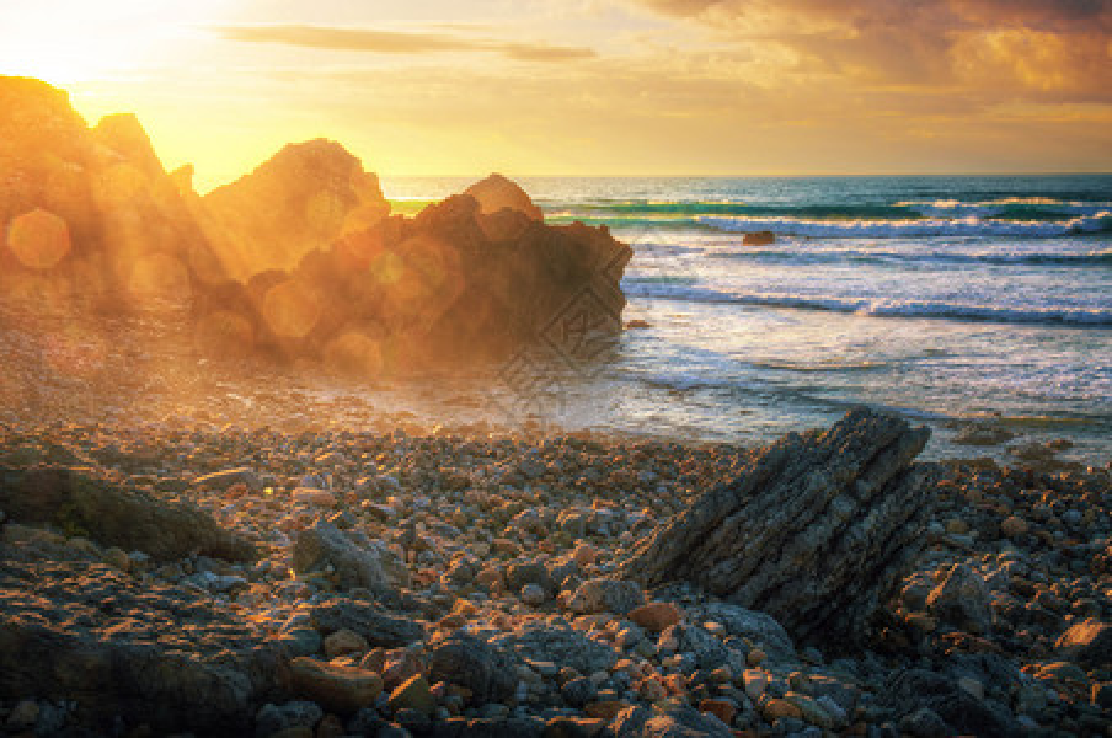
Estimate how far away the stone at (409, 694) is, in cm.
306.1
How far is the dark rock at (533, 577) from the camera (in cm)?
514.8
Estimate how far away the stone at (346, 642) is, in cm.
351.6
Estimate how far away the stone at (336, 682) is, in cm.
301.6
